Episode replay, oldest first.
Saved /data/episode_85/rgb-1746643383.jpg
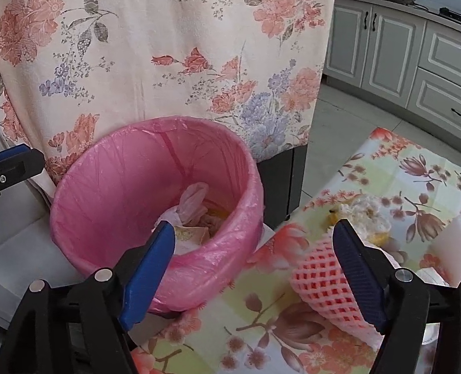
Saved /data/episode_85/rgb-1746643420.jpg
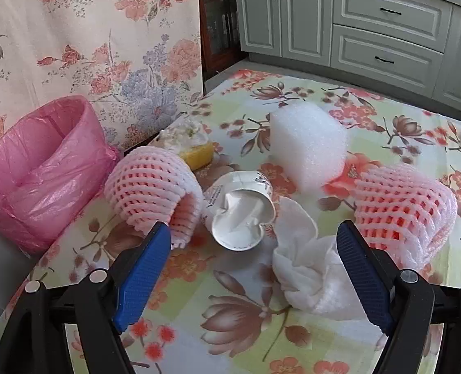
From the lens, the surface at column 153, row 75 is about 55 centimeters away.
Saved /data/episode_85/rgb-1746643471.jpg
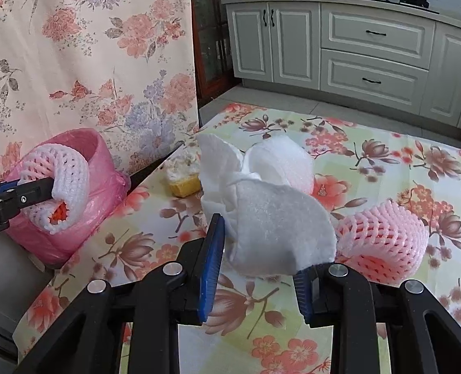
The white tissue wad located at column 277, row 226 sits 10 centimeters from the camera.
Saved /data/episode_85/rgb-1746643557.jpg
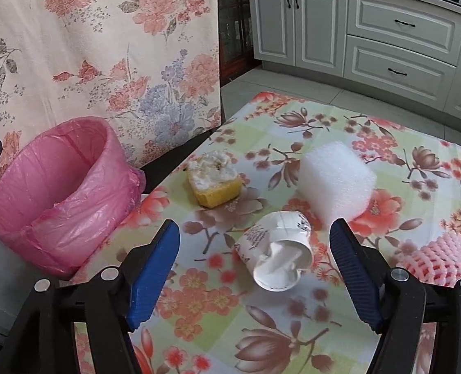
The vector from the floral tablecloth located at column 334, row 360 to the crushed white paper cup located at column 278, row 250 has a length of 11 centimeters.
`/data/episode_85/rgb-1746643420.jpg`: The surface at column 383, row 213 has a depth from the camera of 15 centimeters.
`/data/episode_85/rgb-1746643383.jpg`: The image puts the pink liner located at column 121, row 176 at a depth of 36 centimeters.
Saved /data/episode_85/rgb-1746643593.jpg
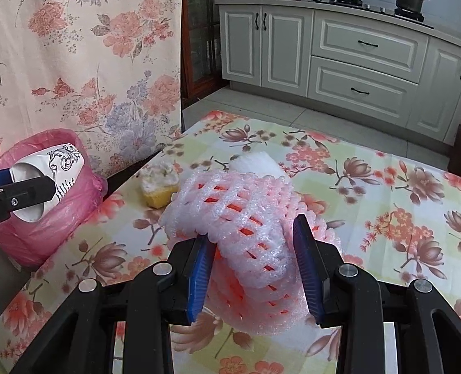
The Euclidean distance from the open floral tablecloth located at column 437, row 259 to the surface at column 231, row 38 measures 193 centimeters.
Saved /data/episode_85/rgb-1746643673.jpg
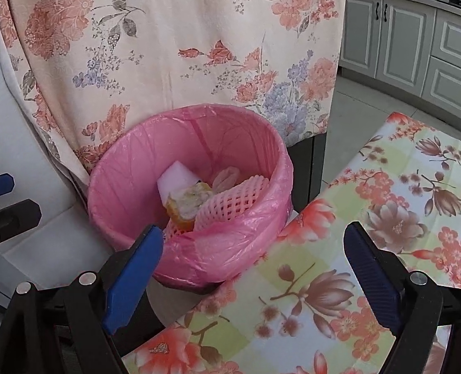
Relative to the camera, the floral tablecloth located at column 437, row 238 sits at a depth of 22 centimeters.
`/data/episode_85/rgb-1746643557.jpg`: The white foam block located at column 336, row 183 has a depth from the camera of 21 centimeters.
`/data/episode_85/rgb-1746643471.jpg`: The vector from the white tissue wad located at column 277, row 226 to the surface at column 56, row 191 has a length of 17 centimeters.
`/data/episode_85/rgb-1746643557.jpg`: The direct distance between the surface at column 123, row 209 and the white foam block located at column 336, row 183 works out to 25 centimeters.
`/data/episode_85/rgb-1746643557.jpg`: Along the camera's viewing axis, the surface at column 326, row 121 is 37 centimeters out.
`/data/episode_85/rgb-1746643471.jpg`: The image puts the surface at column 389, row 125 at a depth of 139 centimeters.
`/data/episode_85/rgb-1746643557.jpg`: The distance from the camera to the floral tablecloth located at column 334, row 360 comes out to 16 centimeters.
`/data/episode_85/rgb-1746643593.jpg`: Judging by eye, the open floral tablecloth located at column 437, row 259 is 23 centimeters from the camera.
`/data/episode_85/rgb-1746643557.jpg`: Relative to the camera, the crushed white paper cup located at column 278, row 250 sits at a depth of 19 centimeters.
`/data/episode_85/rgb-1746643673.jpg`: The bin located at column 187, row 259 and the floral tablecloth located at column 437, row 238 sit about 28 centimeters from each other.
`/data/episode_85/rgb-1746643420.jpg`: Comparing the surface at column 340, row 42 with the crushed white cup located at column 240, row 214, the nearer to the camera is the crushed white cup located at column 240, row 214.
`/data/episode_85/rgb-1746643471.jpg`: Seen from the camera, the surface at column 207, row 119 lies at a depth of 175 centimeters.
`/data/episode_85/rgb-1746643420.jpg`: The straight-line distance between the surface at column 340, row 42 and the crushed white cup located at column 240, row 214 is 160 centimeters.
